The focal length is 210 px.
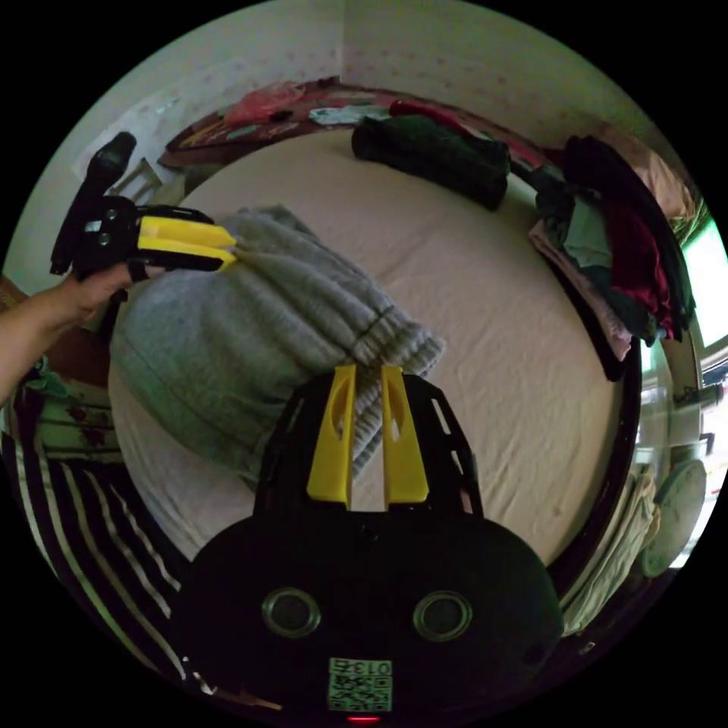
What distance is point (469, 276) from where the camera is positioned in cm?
32.6

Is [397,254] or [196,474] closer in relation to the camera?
[196,474]

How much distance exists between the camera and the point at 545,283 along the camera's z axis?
1.119ft

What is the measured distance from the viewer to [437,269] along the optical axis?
12.80 inches

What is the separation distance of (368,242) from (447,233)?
0.160 m

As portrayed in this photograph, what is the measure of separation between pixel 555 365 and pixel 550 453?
0.514 ft

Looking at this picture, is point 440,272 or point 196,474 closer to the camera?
point 196,474

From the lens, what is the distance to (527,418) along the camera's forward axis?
275 mm

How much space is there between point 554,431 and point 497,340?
0.191 metres

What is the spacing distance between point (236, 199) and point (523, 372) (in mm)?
682

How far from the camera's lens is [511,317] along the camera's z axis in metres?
0.313

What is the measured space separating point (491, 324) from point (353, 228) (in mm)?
292

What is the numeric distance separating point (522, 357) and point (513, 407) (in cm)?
8.7

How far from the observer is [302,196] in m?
0.345

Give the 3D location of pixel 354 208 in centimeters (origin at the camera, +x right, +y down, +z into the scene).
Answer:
(-2.5, -31.5, 34.5)

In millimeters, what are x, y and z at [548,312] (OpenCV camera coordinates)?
(360, -116, 322)

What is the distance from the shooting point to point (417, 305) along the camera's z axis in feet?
1.010

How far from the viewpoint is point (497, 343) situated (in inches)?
11.82

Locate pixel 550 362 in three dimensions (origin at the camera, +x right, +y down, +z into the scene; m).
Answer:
(0.330, -0.017, 0.299)

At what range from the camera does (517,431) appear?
27.1 centimetres
